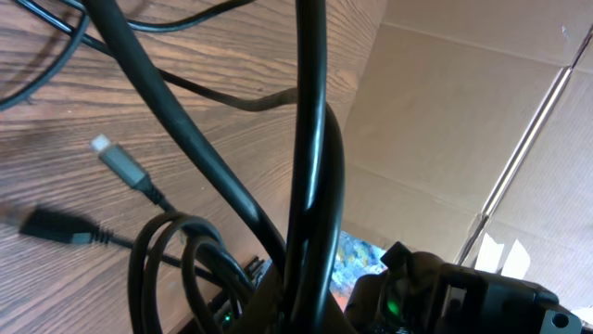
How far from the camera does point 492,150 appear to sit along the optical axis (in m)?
0.754

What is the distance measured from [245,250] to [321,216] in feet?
1.543

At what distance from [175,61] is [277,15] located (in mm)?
145

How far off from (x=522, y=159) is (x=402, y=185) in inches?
11.45

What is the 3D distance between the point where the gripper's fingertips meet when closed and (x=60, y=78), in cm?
15.6

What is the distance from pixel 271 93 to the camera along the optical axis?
37.4 cm

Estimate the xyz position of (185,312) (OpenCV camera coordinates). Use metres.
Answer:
(-0.148, 0.192, 0.397)

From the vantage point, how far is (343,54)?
1.917 feet

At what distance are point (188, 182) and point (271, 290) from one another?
9.46 inches

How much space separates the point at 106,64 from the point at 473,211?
2.883ft

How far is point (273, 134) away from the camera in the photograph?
1.413ft

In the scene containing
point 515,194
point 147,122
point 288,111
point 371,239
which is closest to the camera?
point 147,122

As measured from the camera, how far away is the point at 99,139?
0.614 feet

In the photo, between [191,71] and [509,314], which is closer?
[509,314]

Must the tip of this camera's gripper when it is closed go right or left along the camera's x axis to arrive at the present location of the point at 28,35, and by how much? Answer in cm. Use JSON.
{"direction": "left", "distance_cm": 12.1}

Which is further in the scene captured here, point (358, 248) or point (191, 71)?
point (358, 248)

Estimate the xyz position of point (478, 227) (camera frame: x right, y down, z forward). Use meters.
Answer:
(0.491, 0.164, 0.812)

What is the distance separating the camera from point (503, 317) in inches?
6.92

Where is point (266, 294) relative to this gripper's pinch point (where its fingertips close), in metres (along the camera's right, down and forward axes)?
(-0.006, -0.005, -0.026)

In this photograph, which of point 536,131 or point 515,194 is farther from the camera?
point 515,194

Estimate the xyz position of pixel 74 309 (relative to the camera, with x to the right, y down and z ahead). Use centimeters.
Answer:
(-16.7, 10.6, 22.3)

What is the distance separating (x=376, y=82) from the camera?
0.819 metres

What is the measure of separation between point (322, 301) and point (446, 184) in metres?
0.848

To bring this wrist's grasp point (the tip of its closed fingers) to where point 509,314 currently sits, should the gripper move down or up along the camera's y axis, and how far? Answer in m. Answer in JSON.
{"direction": "down", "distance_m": 0.053}

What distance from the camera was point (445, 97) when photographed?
2.506ft

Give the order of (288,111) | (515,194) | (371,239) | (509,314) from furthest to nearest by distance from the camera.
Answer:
(371,239)
(515,194)
(288,111)
(509,314)

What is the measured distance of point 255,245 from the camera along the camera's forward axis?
0.552m
